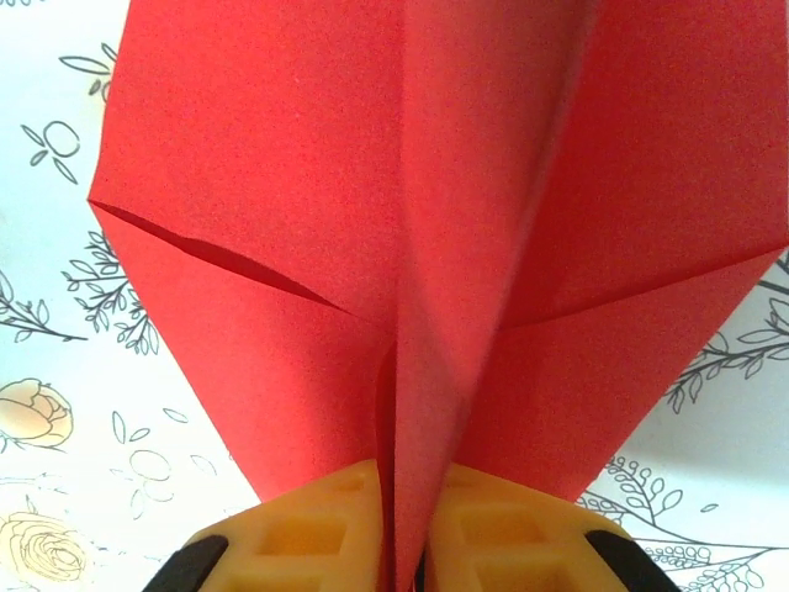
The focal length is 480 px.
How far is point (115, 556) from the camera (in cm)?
11.0
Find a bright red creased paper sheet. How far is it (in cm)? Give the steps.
Position in the image: (421, 233)
Edges: (139, 295), (744, 295)
Size in the image = 744 - 139 = 605 px
True size ≈ 9.9 cm
Distance = focal length · true size / size in the image = 480 · 9.9 / 605 = 7.9 cm
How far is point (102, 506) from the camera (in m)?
0.105
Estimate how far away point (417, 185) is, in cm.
7.0
